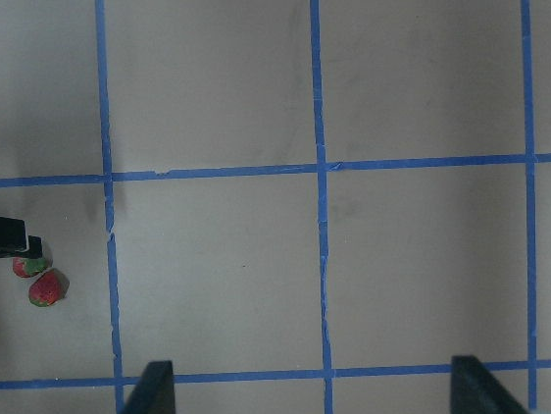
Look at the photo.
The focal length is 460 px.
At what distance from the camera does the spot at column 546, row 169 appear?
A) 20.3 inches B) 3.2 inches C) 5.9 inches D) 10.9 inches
A

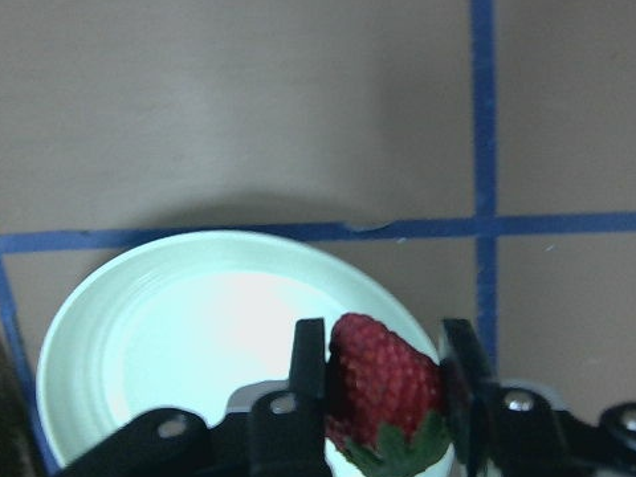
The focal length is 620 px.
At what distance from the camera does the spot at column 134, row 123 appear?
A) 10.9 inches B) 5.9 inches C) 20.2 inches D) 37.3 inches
A

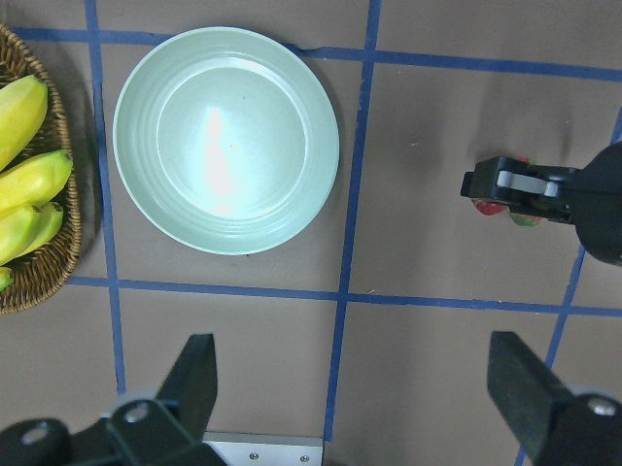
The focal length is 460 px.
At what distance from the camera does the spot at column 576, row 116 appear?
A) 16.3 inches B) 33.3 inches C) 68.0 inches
A

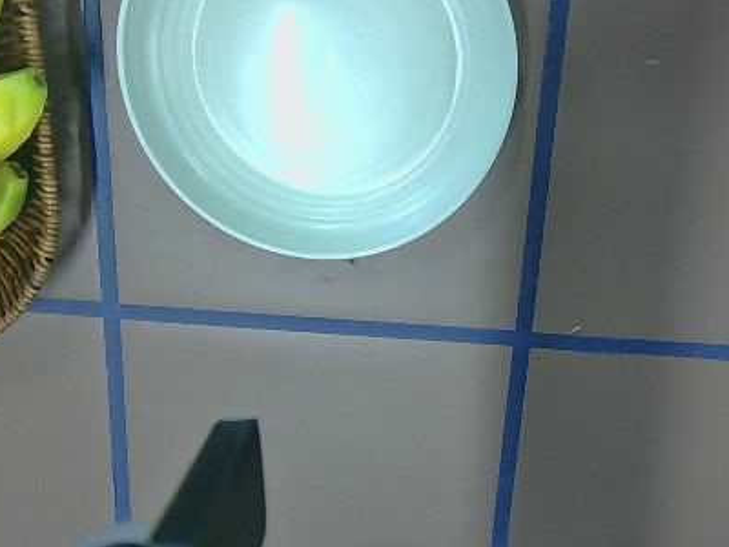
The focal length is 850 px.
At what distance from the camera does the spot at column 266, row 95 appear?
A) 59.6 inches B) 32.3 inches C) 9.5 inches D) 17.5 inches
D

